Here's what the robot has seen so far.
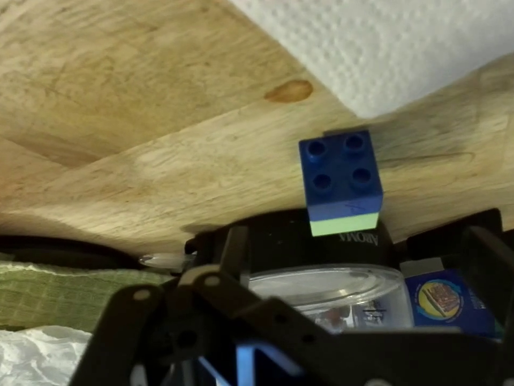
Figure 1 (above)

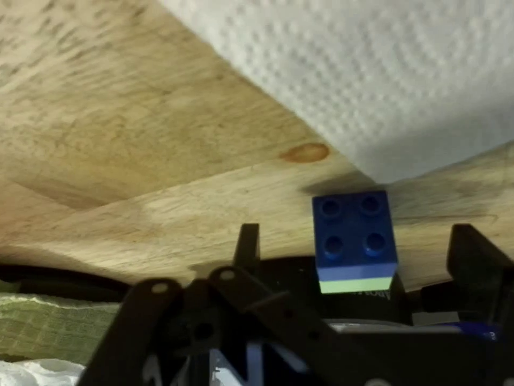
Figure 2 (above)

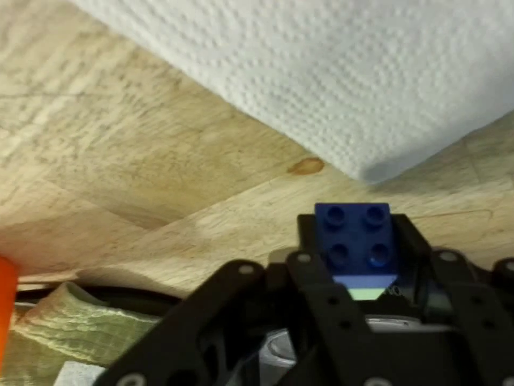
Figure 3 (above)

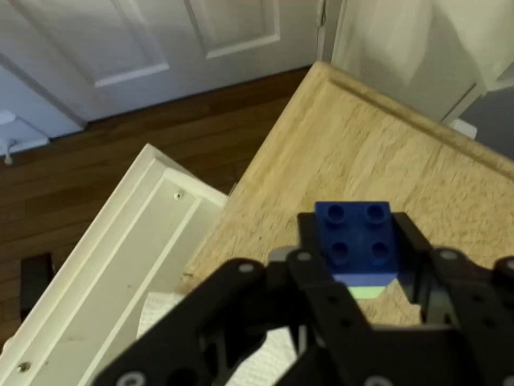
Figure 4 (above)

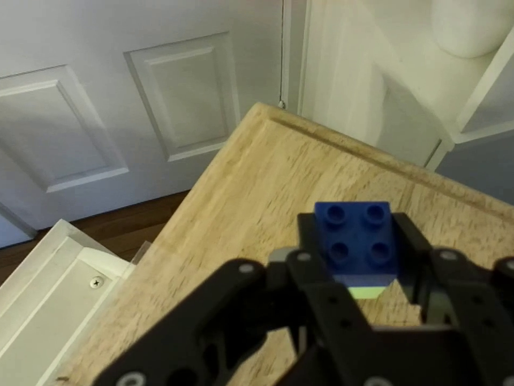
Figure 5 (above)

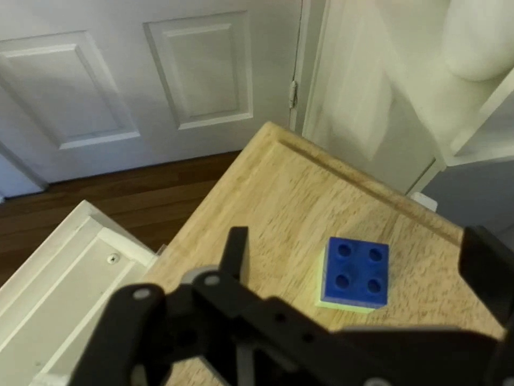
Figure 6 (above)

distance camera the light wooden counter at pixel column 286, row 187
Roughly 249 millimetres.
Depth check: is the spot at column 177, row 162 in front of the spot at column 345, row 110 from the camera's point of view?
No.
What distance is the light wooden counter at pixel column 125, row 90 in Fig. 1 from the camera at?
Roughly 137 millimetres.
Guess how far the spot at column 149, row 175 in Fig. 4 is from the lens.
Roughly 400 millimetres.
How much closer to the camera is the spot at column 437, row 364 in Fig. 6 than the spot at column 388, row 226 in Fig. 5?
73 millimetres.
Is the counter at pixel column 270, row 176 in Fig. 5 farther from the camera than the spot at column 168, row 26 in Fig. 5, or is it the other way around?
The spot at column 168, row 26 in Fig. 5.
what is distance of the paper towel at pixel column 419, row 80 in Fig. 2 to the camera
Roughly 94 millimetres.
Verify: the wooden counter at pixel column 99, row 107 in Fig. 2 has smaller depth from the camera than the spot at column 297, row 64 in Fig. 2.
No.
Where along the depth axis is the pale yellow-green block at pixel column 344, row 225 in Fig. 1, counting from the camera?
Roughly 185 millimetres.
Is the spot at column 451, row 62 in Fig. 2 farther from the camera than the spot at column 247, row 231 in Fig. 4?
No.
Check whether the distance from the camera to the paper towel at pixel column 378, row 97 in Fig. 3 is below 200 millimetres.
Yes.
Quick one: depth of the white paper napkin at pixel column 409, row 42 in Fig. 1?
Roughly 115 millimetres.
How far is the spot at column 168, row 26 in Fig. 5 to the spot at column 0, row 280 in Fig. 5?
Roughly 754 millimetres.
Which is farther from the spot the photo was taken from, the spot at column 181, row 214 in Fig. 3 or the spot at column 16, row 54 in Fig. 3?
The spot at column 181, row 214 in Fig. 3.
